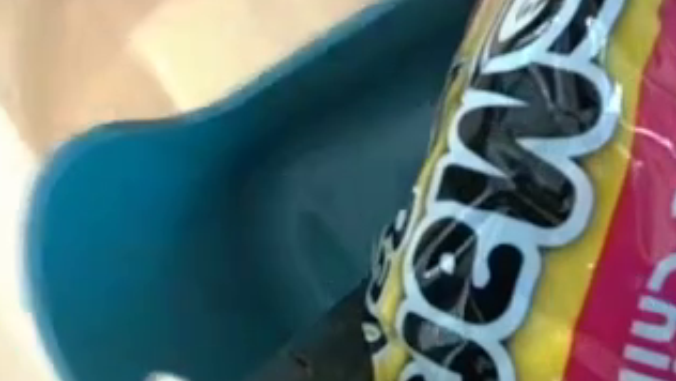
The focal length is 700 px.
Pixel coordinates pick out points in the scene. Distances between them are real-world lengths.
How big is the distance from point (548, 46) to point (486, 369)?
0.105 feet

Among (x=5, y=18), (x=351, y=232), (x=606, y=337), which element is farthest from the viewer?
(x=5, y=18)

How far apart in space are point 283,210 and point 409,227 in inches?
4.89

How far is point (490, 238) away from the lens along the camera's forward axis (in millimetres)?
66

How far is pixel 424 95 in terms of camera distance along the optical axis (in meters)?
0.185

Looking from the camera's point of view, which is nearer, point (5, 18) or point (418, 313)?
point (418, 313)

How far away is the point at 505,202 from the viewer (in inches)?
2.60

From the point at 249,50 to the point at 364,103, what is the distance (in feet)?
0.129

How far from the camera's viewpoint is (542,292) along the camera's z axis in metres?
0.063

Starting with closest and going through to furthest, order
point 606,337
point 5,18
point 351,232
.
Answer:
point 606,337, point 351,232, point 5,18

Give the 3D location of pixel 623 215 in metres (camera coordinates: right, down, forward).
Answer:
(0.026, 0.002, 0.061)

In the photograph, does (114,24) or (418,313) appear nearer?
(418,313)

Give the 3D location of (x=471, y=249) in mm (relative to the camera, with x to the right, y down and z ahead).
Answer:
(13, 6, 67)

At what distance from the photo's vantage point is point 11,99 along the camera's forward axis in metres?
0.226

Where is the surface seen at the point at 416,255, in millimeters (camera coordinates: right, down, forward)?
(8, 7, 71)

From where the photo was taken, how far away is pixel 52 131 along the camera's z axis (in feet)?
0.732

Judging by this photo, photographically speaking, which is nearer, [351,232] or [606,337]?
[606,337]

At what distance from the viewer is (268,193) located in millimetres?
194

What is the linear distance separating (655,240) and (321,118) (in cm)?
13.3

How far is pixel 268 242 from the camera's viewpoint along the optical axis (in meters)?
0.197

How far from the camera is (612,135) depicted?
62 millimetres

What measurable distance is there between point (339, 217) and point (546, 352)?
0.444 ft
